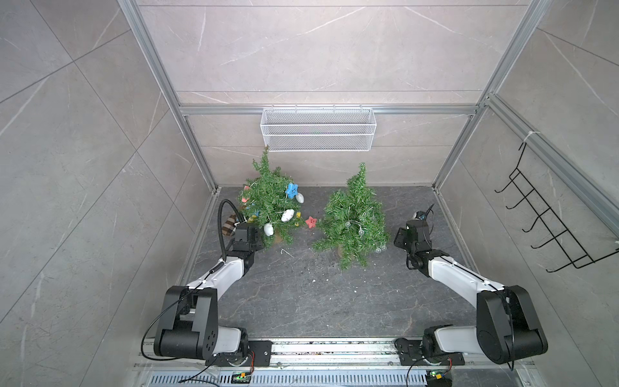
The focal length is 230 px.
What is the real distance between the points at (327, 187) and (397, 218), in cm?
38.0
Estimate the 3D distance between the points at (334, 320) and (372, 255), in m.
0.306
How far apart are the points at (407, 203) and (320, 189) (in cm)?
44.2
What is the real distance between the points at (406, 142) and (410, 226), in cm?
52.2
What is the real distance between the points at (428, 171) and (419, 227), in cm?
64.8
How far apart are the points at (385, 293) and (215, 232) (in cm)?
75.9
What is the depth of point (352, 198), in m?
0.753
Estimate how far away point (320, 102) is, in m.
0.927
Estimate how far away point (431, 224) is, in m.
1.093
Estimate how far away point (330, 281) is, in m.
0.910
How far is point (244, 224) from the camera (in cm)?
72.1
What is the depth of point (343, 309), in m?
0.843
